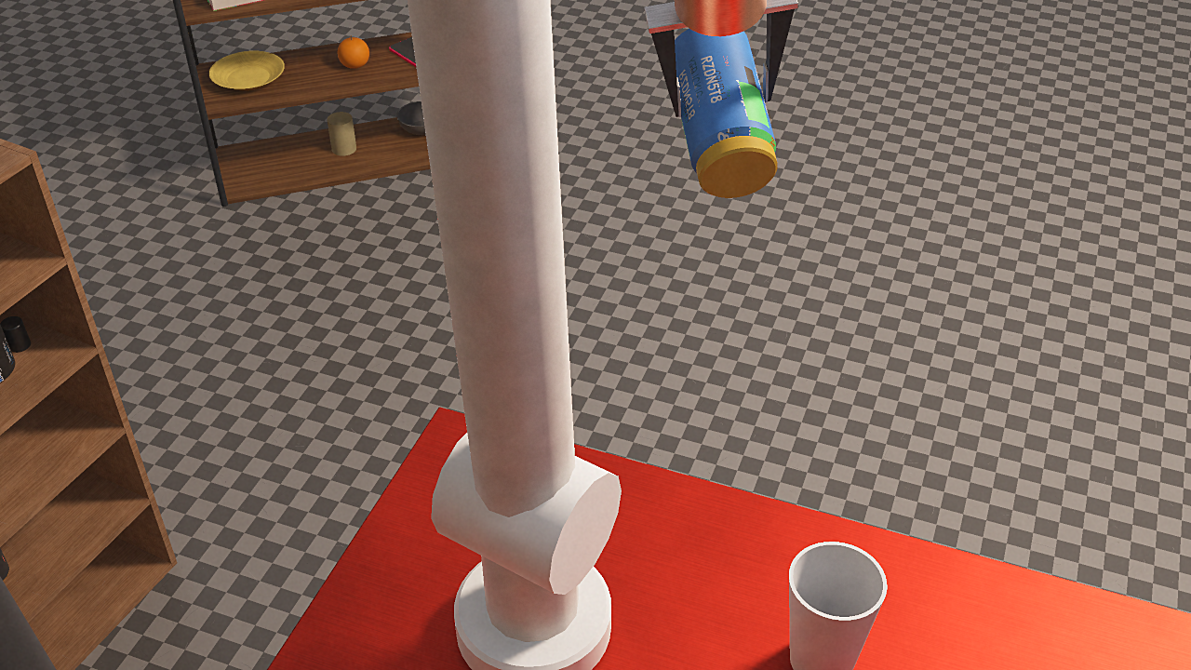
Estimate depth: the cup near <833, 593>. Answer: approximately 105.0 cm
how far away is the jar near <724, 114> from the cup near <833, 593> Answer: approximately 39.2 cm
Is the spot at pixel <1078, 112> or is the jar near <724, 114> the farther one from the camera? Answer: the spot at pixel <1078, 112>
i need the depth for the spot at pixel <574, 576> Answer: approximately 97.1 cm
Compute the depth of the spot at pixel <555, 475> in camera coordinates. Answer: approximately 91.4 cm
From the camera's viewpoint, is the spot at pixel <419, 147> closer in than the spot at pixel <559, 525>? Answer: nope
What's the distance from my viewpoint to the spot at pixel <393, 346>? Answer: approximately 237.9 cm
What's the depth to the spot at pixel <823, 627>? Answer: approximately 97.9 cm
